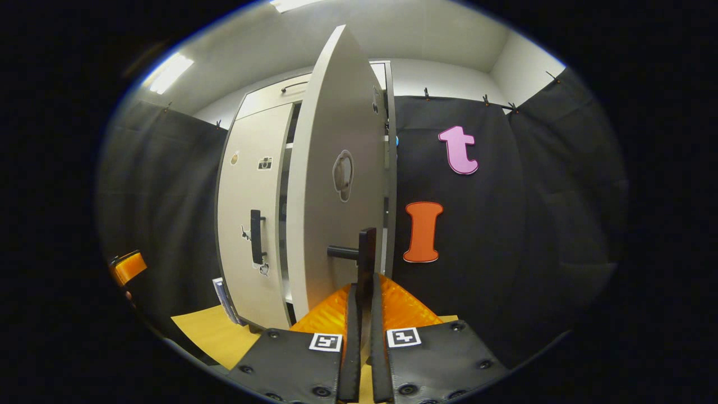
Camera-to-spot at [267, 307] range, in inches?
Answer:
Close to 16.4 inches.
Say the depth of the spot at [487, 145]. Answer in inches.
Answer:
28.4 inches.
Estimate depth: the spot at [231, 248]. Answer in inches.
Answer:
Estimated at 17.1 inches.
whats closer to the camera the spot at [488, 147] or the spot at [362, 275]
Answer:
The spot at [362, 275].
Tell me if the spot at [466, 217] is beyond 10 inches from the camera. True or false?
Answer:
True.
